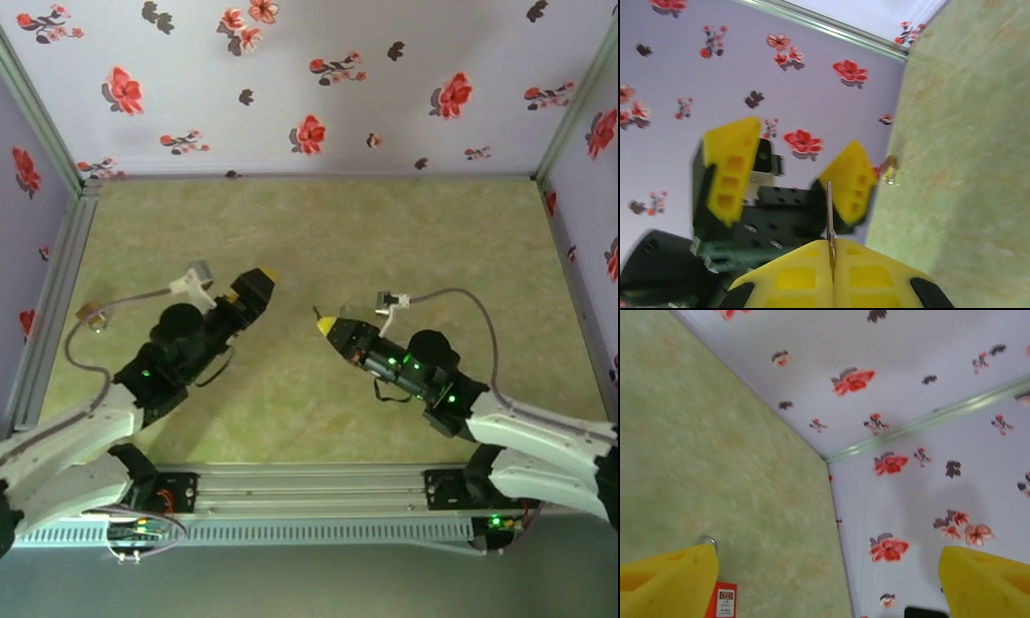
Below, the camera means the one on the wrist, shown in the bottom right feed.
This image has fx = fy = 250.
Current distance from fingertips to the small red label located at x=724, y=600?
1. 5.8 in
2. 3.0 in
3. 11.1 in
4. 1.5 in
3.
